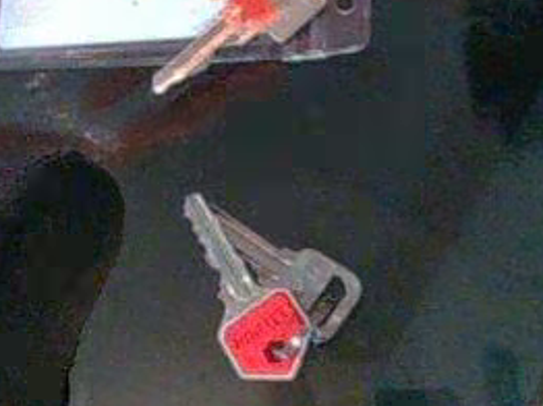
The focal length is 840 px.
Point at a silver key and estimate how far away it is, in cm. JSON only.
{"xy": [326, 288], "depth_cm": 21.3}
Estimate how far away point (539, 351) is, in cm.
21.0
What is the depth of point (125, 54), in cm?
23.4
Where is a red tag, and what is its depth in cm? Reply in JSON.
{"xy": [266, 340], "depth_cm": 20.8}
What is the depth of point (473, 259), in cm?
21.7
